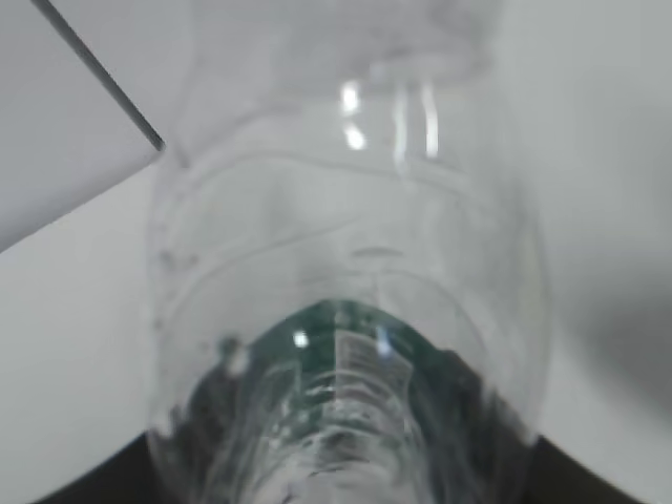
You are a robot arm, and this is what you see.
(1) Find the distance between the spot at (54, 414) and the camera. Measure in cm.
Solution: 30.6 cm
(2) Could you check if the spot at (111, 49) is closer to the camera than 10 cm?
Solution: no
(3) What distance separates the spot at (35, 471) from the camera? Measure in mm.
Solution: 291 mm
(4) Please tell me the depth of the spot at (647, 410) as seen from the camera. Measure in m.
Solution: 0.234 m
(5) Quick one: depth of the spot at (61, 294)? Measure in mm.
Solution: 349 mm
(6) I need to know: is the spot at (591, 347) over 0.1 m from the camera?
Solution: yes
